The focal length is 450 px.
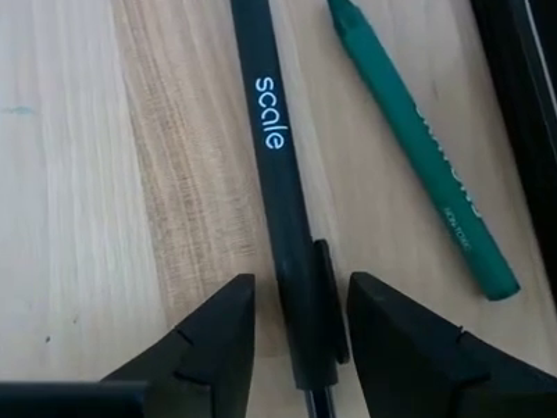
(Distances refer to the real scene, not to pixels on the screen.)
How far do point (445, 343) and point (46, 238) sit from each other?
9.6 centimetres

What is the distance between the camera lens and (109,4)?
123 millimetres

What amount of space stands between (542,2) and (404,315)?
81mm

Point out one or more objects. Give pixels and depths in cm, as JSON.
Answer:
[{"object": "black pen", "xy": [277, 178], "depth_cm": 10.9}, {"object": "green crayon", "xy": [421, 150], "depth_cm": 11.4}]

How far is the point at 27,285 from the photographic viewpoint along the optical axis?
110mm

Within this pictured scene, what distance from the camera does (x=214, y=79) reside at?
12.1 centimetres

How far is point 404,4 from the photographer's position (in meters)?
0.126

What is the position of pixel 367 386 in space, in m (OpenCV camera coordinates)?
(0.018, 0.036, 0.091)

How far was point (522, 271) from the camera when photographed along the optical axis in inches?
4.55

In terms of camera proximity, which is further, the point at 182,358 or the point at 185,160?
the point at 185,160

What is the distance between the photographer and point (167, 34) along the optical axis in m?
0.122

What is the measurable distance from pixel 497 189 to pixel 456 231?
1.9 centimetres

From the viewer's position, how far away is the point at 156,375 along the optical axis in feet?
0.195

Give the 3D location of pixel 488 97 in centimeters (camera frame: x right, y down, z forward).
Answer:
(5.6, -3.0, 12.3)

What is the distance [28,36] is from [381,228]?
0.355ft

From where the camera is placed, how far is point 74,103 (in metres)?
0.118
